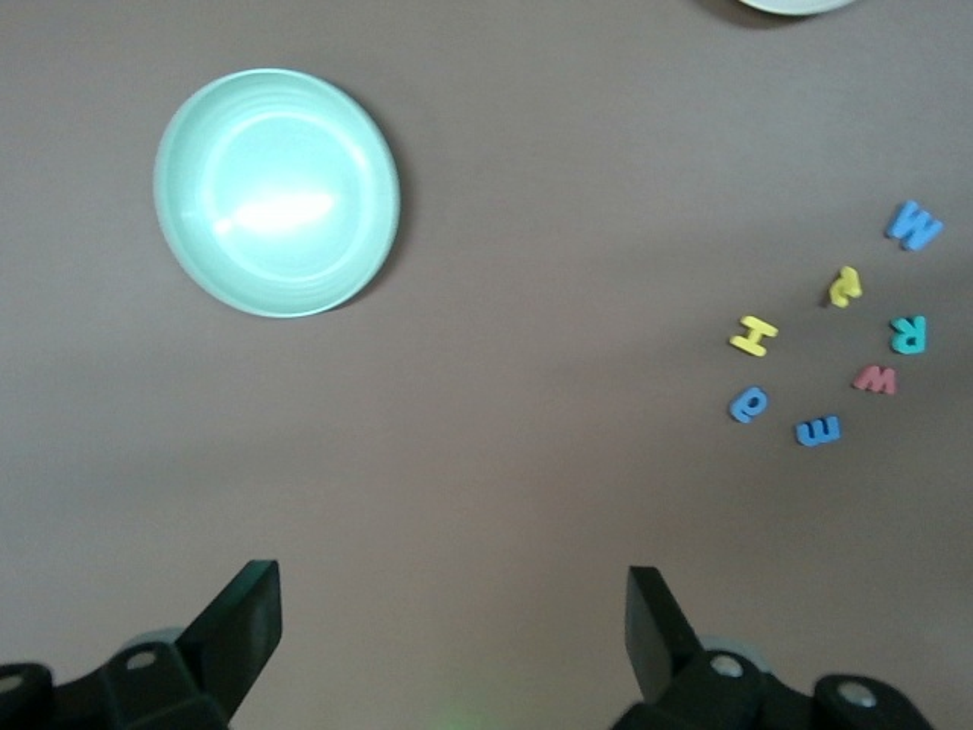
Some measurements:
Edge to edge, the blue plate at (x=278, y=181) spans 201 mm.
